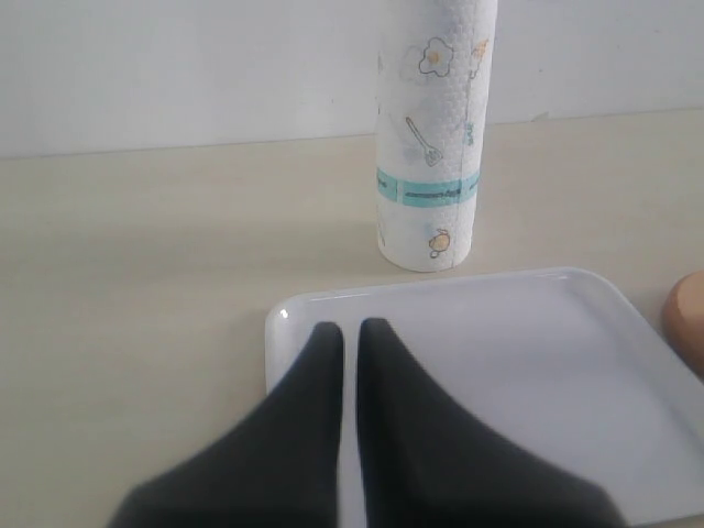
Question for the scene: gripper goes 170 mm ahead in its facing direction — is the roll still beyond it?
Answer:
Yes
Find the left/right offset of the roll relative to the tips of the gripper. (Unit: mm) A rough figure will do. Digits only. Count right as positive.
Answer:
55
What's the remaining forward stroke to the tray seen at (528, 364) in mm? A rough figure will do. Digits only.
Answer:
204
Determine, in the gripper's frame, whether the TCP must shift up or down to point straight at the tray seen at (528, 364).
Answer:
down
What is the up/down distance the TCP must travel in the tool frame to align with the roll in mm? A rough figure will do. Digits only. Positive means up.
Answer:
9
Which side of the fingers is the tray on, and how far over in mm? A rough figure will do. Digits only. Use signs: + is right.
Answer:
115
